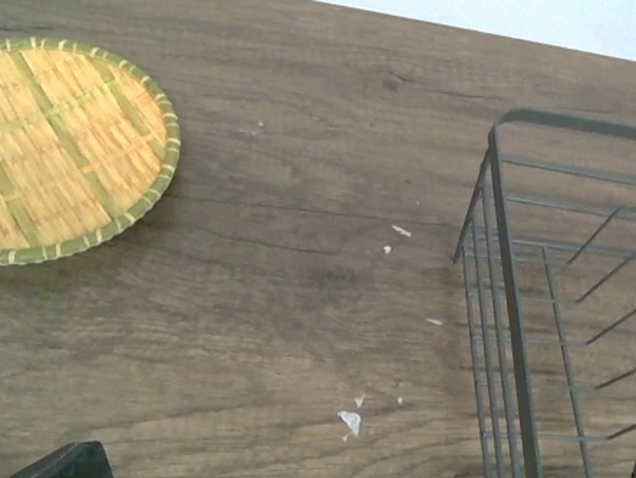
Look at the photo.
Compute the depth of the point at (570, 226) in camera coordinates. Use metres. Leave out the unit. 0.420
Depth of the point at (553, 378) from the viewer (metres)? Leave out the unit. 0.350
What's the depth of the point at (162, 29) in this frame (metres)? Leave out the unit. 0.469
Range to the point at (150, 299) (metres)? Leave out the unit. 0.346
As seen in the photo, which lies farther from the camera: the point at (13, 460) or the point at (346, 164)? point at (346, 164)
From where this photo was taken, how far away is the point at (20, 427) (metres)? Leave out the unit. 0.300
